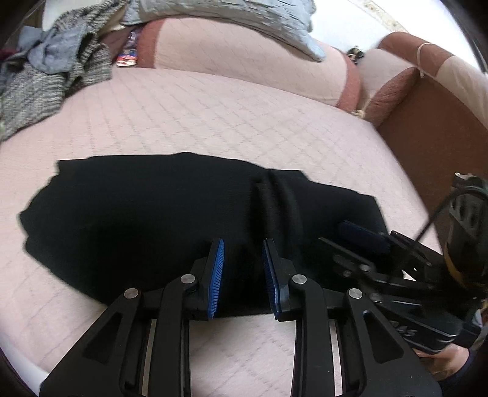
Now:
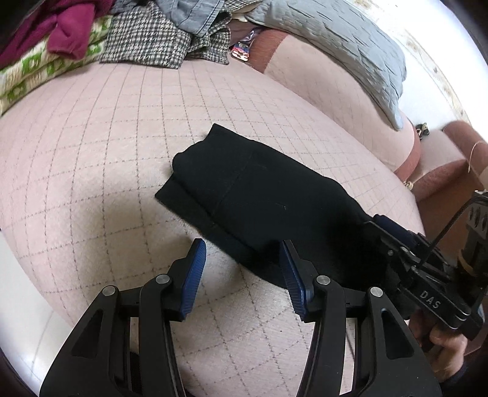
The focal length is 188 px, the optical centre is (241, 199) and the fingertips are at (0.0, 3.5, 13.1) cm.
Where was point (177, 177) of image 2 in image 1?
[36, 231]
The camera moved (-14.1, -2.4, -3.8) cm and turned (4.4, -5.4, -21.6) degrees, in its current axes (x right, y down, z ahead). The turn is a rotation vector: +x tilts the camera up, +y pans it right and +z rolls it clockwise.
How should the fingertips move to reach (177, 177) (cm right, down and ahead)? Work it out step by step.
In image 1: (36, 231)
Lens distortion: too large to triangulate
Depth by eye ≈ 14.3 cm
Right of the camera ≈ -5.1 cm
Down from the camera ≈ -1.7 cm
Offset = (right, down, depth) − fingertips = (-5.1, -1.7, 14.3) − (0.0, 3.5, 13.1) = (-5.1, -5.2, 1.2) cm
Between the fingers? no
